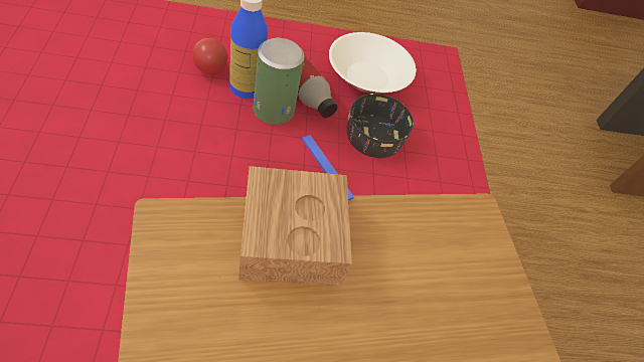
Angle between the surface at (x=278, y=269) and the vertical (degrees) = 0°
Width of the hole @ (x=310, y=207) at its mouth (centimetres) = 3.8 centimeters
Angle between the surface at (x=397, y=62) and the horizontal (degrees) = 45°
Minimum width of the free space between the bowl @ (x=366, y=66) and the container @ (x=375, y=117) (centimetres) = 1.1 centimeters
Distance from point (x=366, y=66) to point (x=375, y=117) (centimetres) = 12.4 centimeters
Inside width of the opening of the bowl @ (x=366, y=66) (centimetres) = 14.6 centimeters
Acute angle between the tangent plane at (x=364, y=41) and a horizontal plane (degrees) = 46°
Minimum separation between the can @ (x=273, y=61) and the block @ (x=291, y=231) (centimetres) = 13.2 centimeters
